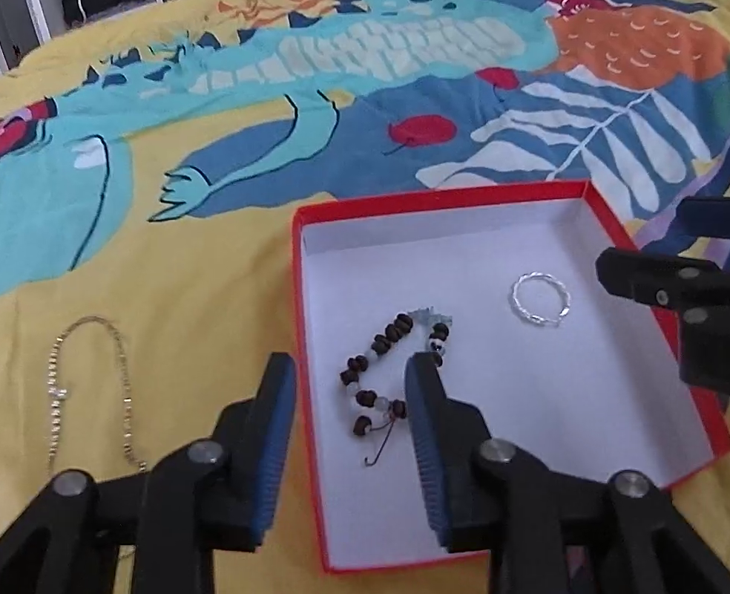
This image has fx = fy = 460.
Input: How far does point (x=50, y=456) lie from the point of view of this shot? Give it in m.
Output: The depth is 0.215 m.
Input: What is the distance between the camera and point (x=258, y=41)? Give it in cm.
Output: Its depth is about 57.8 cm.
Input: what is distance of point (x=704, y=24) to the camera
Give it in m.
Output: Point (x=704, y=24) sits about 0.364 m away.
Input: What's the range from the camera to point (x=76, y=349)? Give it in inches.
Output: About 10.3 in from the camera.
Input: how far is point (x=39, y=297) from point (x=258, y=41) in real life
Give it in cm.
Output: approx 48.6 cm
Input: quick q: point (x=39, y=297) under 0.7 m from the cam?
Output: yes
